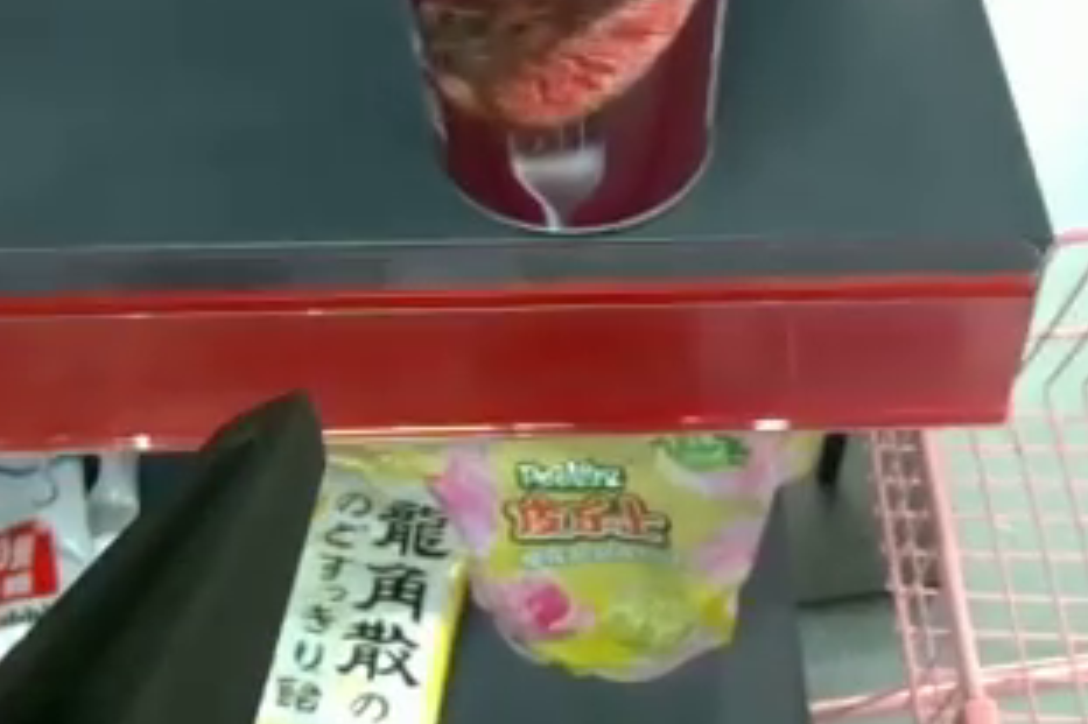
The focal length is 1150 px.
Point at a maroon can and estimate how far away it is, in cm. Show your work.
Pixel: (564, 19)
Opposite edges: (418, 38), (718, 38)
Apparent span = 718 - 418 = 300 px
Real span: about 5.9 cm
Depth = focal length * real span / apparent span = 1150 * 5.9 / 300 = 22.6 cm
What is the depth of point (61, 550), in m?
0.632
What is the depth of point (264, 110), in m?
0.275
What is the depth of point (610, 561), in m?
0.570
